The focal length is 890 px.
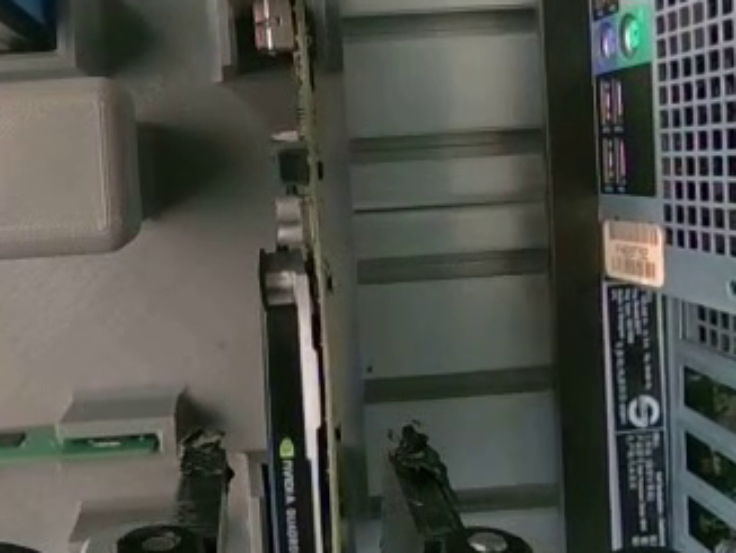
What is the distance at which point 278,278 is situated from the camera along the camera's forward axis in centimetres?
21.5

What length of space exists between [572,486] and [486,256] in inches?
3.10

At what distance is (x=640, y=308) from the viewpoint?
11.45 inches

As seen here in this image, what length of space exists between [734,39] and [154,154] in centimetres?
16.7

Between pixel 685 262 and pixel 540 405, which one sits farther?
pixel 540 405

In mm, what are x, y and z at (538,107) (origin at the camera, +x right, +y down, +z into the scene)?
(56, -56, 297)

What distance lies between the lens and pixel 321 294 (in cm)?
21.3

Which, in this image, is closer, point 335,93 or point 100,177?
point 100,177

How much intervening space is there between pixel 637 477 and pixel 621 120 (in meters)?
0.114

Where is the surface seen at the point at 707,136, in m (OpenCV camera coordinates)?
(0.082, -0.034, 0.224)

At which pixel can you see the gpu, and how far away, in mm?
(308,308), 212 mm

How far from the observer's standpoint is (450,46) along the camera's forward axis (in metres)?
0.291

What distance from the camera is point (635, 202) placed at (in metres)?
0.261

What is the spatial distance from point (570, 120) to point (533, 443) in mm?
107

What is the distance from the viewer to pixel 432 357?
11.86 inches

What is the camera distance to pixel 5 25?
20.3cm

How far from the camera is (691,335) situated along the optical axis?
28.0 centimetres

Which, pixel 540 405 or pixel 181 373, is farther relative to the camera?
pixel 540 405
